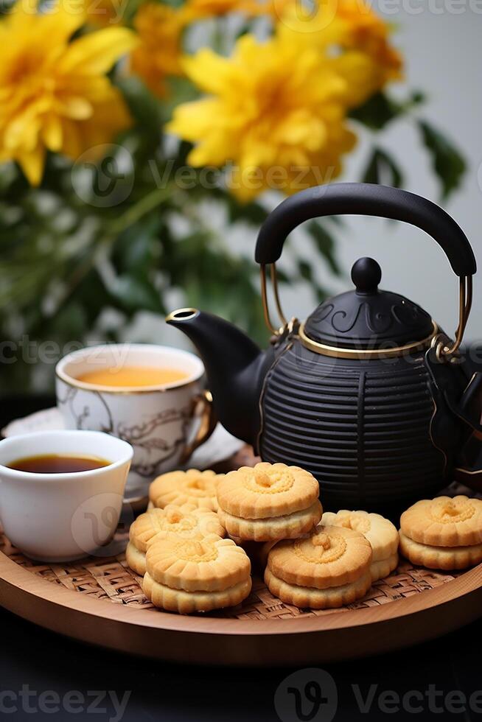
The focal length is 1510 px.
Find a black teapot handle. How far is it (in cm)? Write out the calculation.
Location: (365, 207)
Edge pixels: (273, 211), (463, 231)
Size in pixels = √((463 - 273)² + (231 - 211)²) = 191 px
Real size ≈ 10.0 cm
Distance from the camera = focal length × real size / size in pixels = 1510 × 10.0 / 191 = 79.1 cm
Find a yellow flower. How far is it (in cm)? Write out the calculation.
Location: (265, 116)
Edge pixels: (186, 71), (352, 146)
Size in pixels = √((352 - 186)² + (146 - 71)²) = 182 px
Real size ≈ 11.1 cm
Distance from the camera = focal length × real size / size in pixels = 1510 × 11.1 / 182 = 92.1 cm
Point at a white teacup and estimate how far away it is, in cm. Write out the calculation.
Location: (138, 407)
Edge pixels: (60, 361), (202, 442)
Size in pixels = √((202 - 60)² + (442 - 361)²) = 163 px
Real size ≈ 9.6 cm
Distance from the camera = focal length × real size / size in pixels = 1510 × 9.6 / 163 = 88.9 cm
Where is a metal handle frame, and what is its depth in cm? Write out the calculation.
Location: (437, 341)
Edge pixels: (262, 300), (466, 322)
Size in pixels = √((466 - 262)² + (322 - 300)²) = 205 px
Real size ≈ 11.0 cm
Distance from the camera = focal length × real size / size in pixels = 1510 × 11.0 / 205 = 81.0 cm
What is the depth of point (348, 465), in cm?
79.0
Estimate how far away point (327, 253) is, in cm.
97.6
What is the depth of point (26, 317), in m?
0.974
